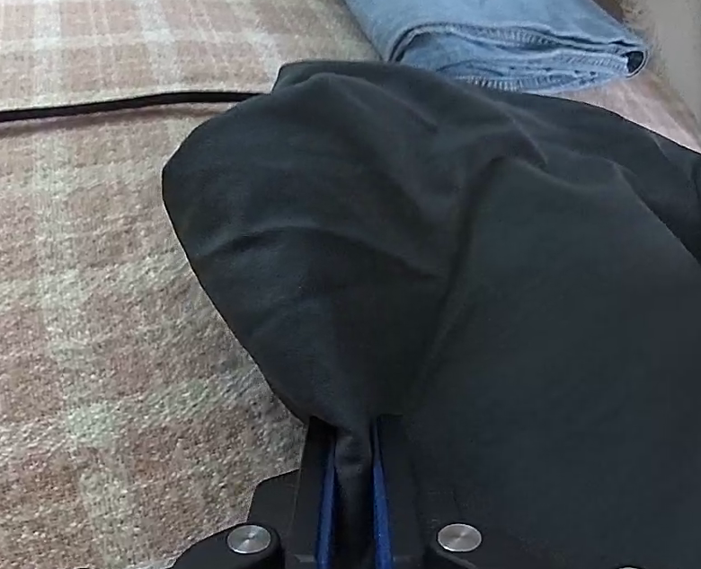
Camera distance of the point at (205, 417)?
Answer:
Approximately 5.2 in
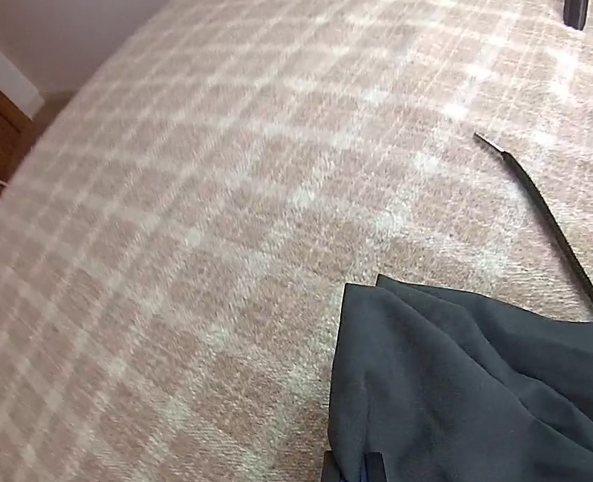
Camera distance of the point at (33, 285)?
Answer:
Approximately 10.4 in
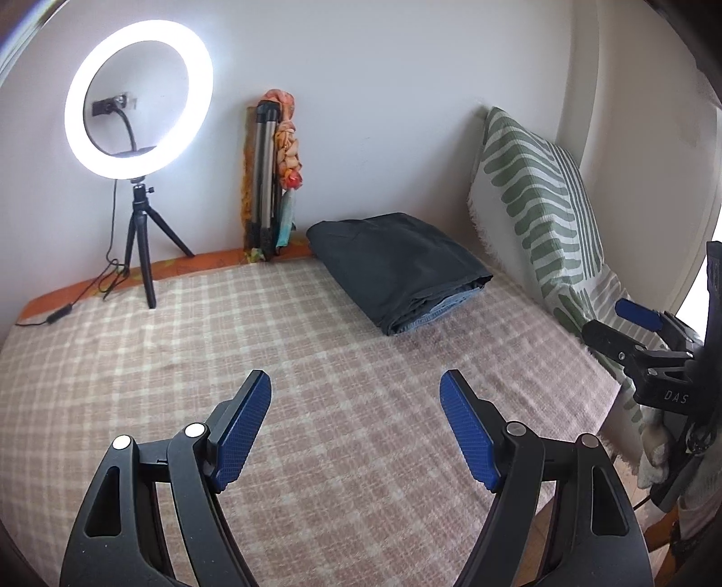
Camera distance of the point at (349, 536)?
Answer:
Approximately 7.0 in
